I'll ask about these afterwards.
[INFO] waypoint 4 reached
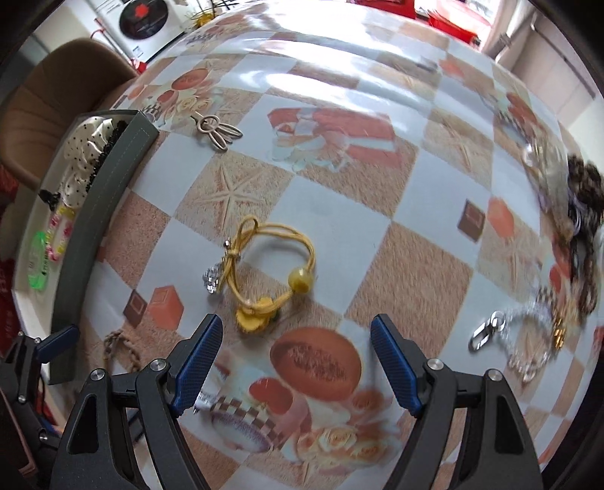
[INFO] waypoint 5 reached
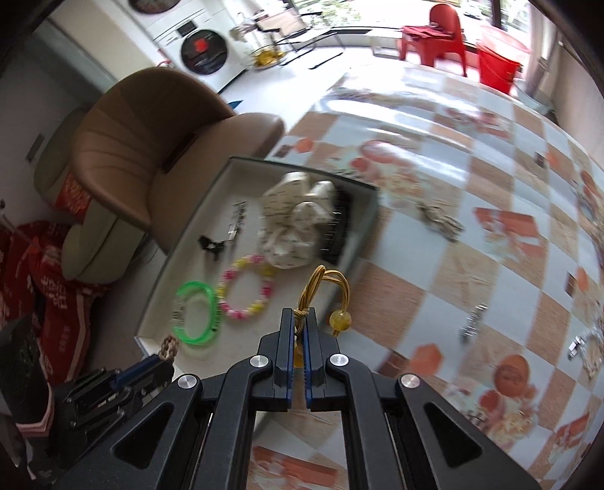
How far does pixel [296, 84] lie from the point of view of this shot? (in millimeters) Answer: That's 1336 mm.
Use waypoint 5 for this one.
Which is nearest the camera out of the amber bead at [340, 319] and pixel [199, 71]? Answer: Closer: the amber bead at [340, 319]
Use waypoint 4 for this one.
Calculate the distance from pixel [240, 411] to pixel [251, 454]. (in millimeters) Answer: Looks like 36 mm.
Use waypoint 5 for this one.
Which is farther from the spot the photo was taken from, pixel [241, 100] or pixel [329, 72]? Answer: Pixel [241, 100] is more distant.
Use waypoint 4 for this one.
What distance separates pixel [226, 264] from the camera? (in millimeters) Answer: The camera is 122 mm from pixel [226, 264].
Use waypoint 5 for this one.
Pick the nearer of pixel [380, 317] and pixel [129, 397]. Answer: pixel [129, 397]
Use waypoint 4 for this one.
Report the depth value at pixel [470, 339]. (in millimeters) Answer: About 108 mm from the camera.
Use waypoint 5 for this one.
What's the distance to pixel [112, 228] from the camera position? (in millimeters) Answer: Somewhere near 950 mm.
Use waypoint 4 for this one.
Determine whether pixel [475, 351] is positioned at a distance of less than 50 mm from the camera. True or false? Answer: False.
